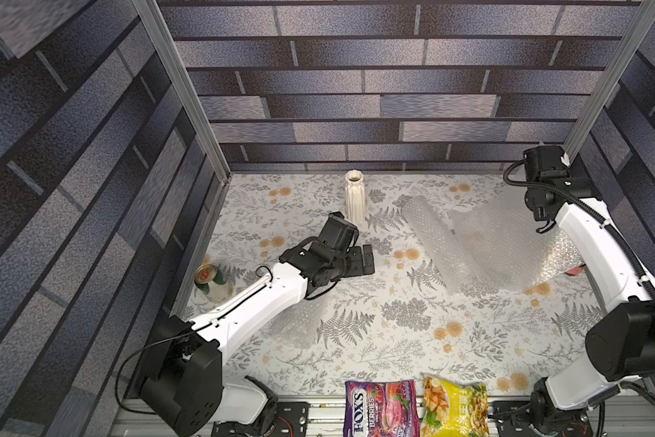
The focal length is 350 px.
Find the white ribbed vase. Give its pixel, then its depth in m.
(356, 199), 1.014 m
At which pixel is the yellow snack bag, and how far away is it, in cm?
(452, 411), 73.6 cm
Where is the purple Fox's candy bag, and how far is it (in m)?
(379, 413), 0.739 m
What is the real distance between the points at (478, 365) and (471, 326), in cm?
9.5
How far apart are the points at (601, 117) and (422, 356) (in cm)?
87.0
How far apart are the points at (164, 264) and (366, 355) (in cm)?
58.2
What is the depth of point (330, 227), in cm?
65.8
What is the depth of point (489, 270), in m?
0.909
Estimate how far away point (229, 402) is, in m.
0.544
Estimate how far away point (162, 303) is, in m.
0.921
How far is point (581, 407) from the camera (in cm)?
63.9
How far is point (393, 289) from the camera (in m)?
0.954
